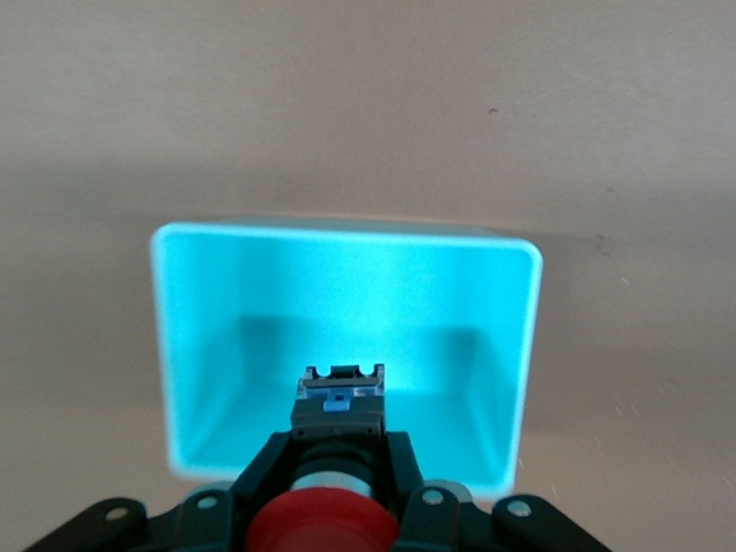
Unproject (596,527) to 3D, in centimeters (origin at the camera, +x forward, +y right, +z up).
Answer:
(28.7, 13.4, -14.7)

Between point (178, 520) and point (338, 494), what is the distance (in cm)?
3.6

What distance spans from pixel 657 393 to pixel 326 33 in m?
0.25

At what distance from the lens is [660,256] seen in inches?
9.56

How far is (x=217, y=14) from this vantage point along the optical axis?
0.23 m

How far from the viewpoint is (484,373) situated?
0.817ft

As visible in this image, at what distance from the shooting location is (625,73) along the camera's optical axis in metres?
0.22

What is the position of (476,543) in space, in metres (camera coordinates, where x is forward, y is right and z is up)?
(0.107, 0.024, -0.058)

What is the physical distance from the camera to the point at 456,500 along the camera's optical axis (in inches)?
4.62

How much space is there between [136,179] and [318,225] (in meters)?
0.10

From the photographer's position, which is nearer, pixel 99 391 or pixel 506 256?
pixel 506 256

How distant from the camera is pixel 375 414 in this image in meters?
0.15

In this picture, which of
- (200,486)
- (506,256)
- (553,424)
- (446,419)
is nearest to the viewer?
(506,256)

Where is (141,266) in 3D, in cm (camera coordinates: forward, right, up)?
(25.9, -11.9, 0.5)

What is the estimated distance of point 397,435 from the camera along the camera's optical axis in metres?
0.15

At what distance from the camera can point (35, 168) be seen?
249 mm

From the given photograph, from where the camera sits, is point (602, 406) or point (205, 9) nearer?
point (205, 9)

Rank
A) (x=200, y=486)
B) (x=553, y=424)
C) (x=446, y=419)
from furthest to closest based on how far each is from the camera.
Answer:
(x=200, y=486) > (x=553, y=424) > (x=446, y=419)

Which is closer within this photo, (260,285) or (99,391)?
(260,285)

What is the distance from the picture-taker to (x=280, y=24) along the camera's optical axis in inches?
8.86

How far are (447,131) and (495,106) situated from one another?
2.5 centimetres

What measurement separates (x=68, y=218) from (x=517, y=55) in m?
0.24

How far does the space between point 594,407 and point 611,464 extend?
3.9 cm
